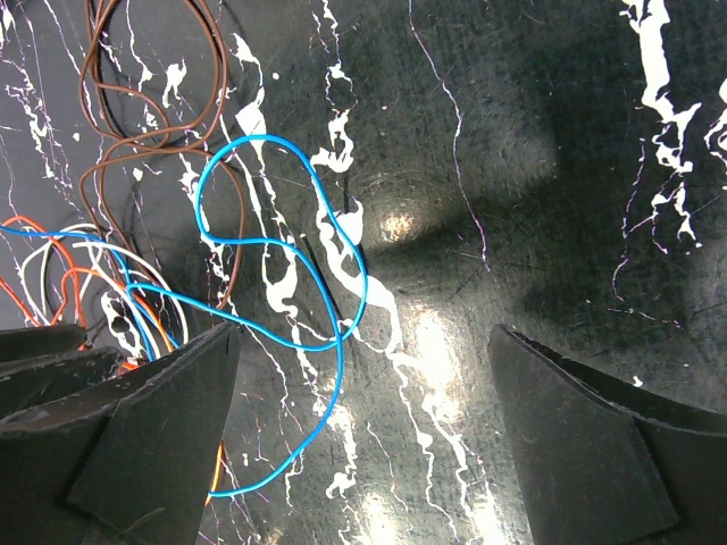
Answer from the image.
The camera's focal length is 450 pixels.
Operator: How far does the camera sit from pixel 609,27? Reply in plain English.
Robot: 12.9 centimeters or so.
Operator: Estimate how far from the lens pixel 436,164 is. Reply in plain English.
Robot: Approximately 16.2 centimeters.
Operator: What is the distance between pixel 347,100 and pixel 91,145, measured point to point? Reply in plain English.
Robot: It comes to 15.7 centimeters.
Operator: What's the z-distance of pixel 347,100 from the camera? Reply in plain English.
Robot: 17.0 centimeters or so.
Operator: What is the depth value of pixel 91,145? Reply in plain English.
Robot: I'd estimate 23.8 centimeters.
Operator: Please tell me the depth of pixel 468,311 as seen from the camera. Reply in plain English.
Robot: Estimated at 17.1 centimeters.
